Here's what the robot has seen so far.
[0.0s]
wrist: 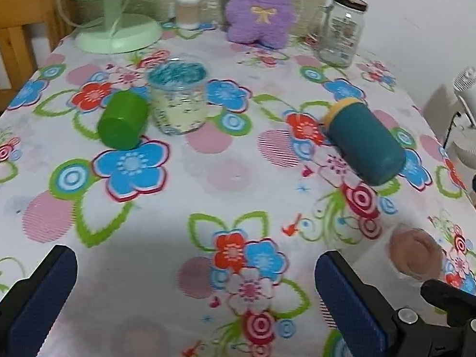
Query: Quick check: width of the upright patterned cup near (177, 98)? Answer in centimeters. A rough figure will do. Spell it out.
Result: Six centimetres.
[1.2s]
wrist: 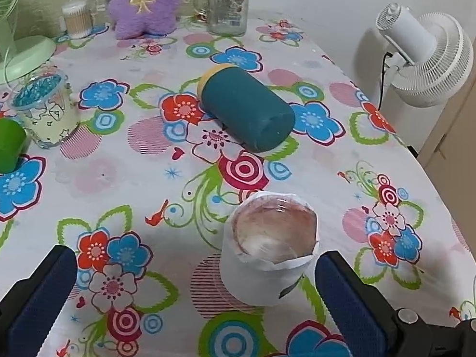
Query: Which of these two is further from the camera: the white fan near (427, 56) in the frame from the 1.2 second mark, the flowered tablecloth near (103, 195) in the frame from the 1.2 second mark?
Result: The white fan.
